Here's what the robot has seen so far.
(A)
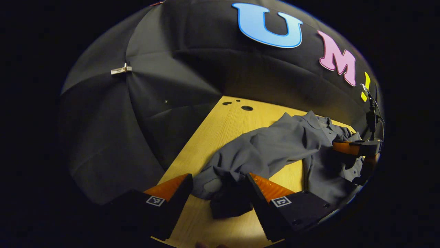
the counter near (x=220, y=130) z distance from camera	30.3 centimeters
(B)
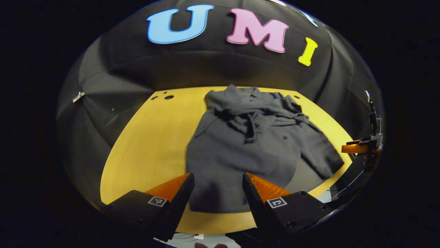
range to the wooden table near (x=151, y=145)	27.0 centimeters
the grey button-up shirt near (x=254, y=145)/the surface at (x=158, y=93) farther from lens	the surface at (x=158, y=93)
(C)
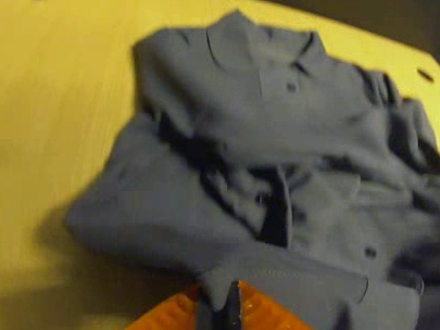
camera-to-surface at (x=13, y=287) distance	22.5 centimeters
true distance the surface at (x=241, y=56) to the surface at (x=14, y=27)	34.3 centimeters
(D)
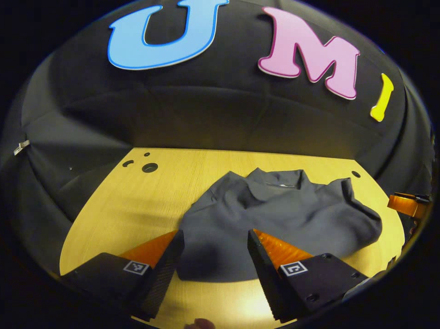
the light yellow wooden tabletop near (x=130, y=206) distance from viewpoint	29.6 centimeters
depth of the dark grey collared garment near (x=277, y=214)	30.3 centimeters
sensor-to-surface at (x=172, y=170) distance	42.4 centimeters
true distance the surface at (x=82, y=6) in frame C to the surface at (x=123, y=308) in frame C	49.4 centimeters
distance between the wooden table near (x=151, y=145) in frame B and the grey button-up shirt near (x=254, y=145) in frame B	28.7 centimeters
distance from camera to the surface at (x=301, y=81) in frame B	64.1 centimeters
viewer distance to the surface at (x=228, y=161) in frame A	19.7 centimeters
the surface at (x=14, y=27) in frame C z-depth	40.1 centimeters
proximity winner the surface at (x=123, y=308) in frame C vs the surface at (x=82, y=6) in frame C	the surface at (x=123, y=308) in frame C
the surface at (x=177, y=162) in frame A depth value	20.3 centimeters
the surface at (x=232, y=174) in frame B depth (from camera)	21.2 centimeters
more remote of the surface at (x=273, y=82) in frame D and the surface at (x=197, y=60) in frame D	the surface at (x=273, y=82) in frame D
